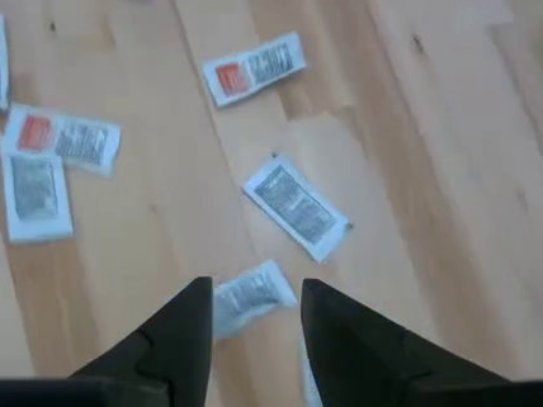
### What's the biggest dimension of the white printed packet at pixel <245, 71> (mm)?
Approximately 64 mm.

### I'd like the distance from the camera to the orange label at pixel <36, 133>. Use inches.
Approximately 9.3 in.

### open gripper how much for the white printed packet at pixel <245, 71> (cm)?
Approximately 2.5 cm.

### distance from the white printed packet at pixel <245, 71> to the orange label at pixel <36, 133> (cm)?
Approximately 12.9 cm.

